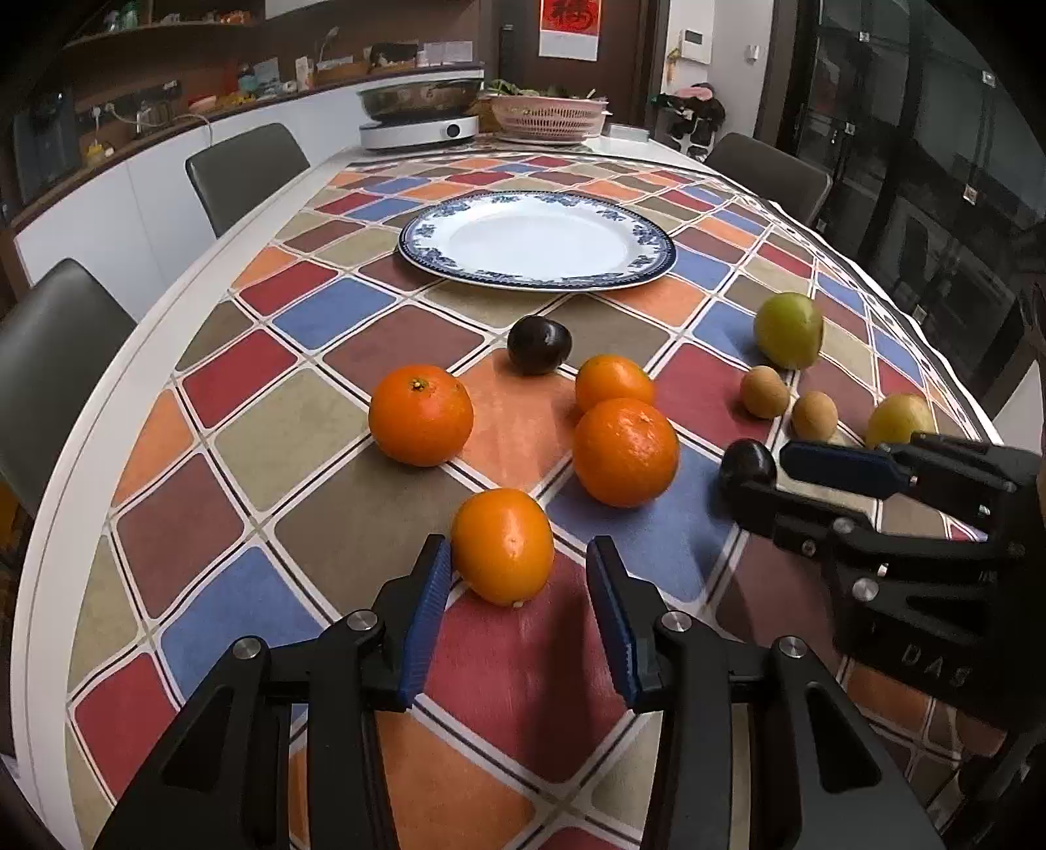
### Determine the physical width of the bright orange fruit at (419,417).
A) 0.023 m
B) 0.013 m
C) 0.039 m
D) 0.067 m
C

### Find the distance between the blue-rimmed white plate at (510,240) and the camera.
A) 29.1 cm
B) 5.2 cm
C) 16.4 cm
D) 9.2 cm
A

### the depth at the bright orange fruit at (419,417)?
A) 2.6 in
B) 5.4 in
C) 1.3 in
B

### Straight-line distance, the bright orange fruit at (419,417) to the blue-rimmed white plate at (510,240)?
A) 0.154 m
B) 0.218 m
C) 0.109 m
B

